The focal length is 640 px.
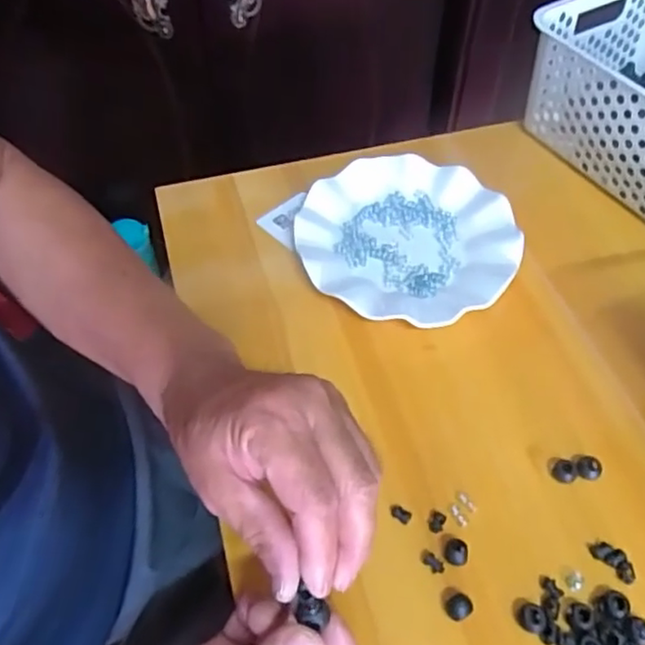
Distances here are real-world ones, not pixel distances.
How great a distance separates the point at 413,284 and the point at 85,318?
263mm

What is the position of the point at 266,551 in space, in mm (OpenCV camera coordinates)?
(-25, 102, 288)

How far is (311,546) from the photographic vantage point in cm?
27.5

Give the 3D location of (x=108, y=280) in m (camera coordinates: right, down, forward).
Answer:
(-0.128, -0.025, 0.380)

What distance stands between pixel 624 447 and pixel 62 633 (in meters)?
0.38

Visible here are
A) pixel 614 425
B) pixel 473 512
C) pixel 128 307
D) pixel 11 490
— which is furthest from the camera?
pixel 614 425

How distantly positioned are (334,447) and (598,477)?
224 mm

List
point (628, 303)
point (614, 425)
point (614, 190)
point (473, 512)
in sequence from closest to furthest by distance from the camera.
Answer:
point (473, 512)
point (614, 425)
point (628, 303)
point (614, 190)

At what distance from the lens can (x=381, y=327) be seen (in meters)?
0.50

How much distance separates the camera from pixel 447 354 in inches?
19.14

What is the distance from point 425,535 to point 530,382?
14.1cm

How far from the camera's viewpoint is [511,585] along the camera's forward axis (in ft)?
1.27

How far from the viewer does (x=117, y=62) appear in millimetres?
746

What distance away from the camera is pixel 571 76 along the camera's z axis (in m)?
0.56

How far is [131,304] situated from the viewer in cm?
37.3

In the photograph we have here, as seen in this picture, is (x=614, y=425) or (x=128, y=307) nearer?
(x=128, y=307)

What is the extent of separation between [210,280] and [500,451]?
0.27 meters

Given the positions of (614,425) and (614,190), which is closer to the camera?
(614,425)

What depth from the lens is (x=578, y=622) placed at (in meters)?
0.37

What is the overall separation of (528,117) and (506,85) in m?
0.42

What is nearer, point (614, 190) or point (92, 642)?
point (92, 642)

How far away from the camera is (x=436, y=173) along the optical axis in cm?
58.1

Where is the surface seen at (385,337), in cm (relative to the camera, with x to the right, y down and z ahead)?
(4.8, 1.1, 49.5)
